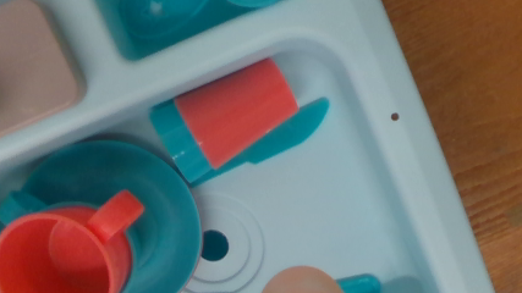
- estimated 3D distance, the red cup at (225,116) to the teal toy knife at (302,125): 2.0 inches.
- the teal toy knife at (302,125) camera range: 15.7 inches.
